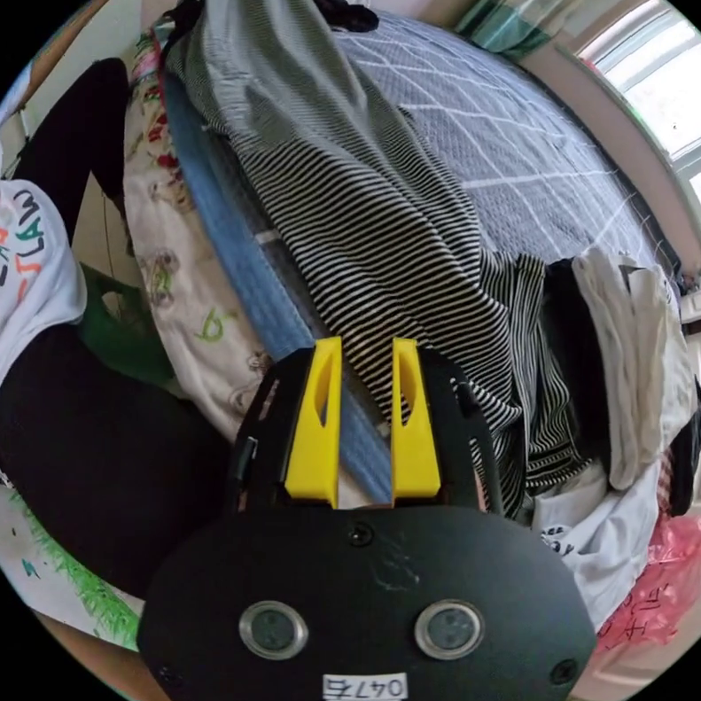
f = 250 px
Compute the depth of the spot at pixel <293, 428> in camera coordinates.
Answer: 7.7 centimetres.
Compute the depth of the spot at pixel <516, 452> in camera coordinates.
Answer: 17.6 centimetres.
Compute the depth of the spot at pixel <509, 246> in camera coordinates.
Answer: 22.8 centimetres.
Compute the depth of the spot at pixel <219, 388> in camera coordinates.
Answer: 15.2 centimetres.
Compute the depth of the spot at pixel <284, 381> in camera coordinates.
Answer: 9.3 centimetres.
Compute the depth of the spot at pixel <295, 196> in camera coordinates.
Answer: 15.8 centimetres.
